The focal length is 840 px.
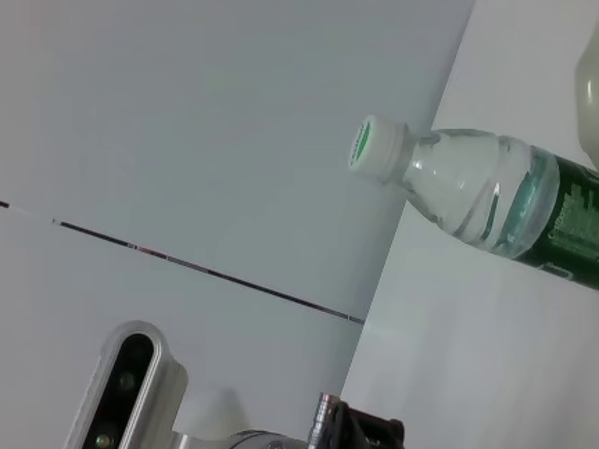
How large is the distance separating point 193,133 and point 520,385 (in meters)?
0.427

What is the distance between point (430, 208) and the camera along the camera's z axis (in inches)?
16.67

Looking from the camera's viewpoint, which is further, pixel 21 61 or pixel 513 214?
pixel 21 61

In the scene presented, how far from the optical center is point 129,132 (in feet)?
2.692

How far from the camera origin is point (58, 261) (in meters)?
0.823

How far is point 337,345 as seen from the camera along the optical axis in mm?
889

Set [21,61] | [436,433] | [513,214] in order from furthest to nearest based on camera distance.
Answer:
[21,61] > [436,433] > [513,214]

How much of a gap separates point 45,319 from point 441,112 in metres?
0.443

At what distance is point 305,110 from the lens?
0.852 meters

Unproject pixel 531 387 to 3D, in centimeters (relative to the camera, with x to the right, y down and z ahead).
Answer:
(14.4, 10.1, 53.0)

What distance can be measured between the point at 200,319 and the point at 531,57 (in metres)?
0.410

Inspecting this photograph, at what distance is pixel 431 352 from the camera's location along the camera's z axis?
687mm

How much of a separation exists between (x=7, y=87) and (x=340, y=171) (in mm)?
335

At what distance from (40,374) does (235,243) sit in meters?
0.226

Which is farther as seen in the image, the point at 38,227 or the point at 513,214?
the point at 38,227

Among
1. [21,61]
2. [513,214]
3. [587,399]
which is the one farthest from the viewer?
[21,61]

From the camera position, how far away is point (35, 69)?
2.611 ft

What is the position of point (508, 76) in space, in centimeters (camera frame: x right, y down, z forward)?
(18.1, -12.8, 72.4)

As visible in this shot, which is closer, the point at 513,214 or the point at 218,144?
the point at 513,214

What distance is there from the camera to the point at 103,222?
827 millimetres

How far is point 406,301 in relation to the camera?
0.776m

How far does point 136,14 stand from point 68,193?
7.30 inches

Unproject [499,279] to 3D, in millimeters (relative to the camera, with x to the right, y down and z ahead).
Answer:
(146, 40, 617)
